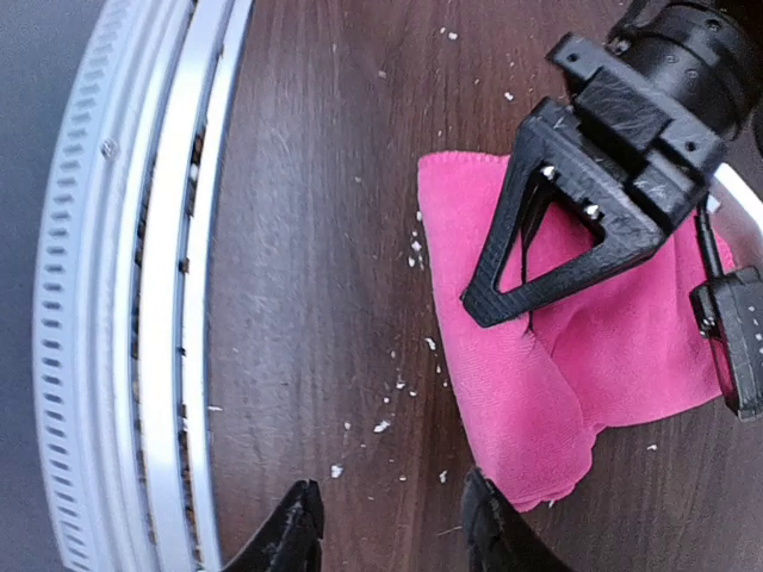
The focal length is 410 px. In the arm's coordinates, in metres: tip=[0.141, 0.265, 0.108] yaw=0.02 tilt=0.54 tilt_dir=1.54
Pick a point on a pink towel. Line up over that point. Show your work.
Pink towel: pixel (615, 356)
Going straight down, the gripper lands at: (388, 423)
Gap right in the image ≈ 0.109 m
Gap up in the image ≈ 0.027 m
Image right, in the arm's axes = (cos(yaw), sin(yaw)) = (cos(0.02), sin(0.02)) = (1.000, 0.020)
Image up, in the arm's axes = (-sin(yaw), cos(yaw)) = (-0.020, 1.000)
Move = gap right × image right + gap up × image up = 0.109 × (1.000, 0.020) + 0.027 × (-0.020, 1.000) = (0.108, 0.029) m
New position = tip + move = (0.141, 0.265) + (0.108, 0.029) = (0.249, 0.294) m
Length of the move = √(0.108² + 0.029²) = 0.112 m
Already lined up (within 0.02 m)? 0.112 ≥ 0.02, so no
